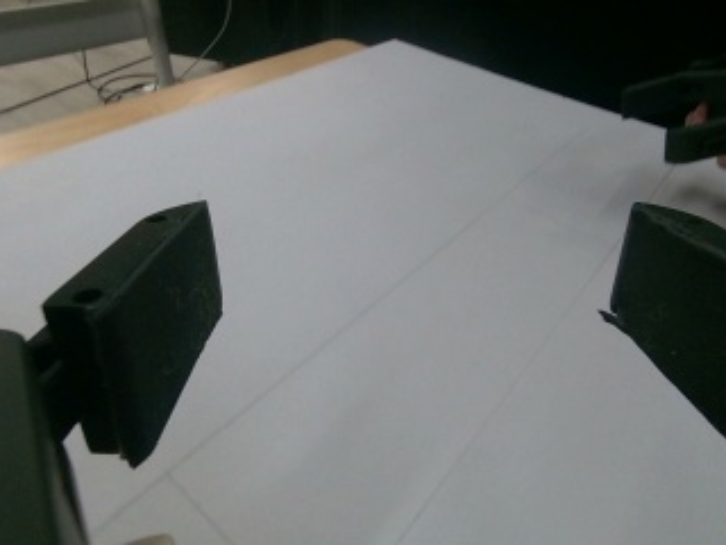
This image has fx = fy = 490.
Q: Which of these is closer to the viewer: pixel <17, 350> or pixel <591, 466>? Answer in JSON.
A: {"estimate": "pixel <17, 350>"}
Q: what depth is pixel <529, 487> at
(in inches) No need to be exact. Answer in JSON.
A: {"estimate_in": 8}
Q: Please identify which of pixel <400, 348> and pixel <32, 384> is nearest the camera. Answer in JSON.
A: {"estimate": "pixel <32, 384>"}
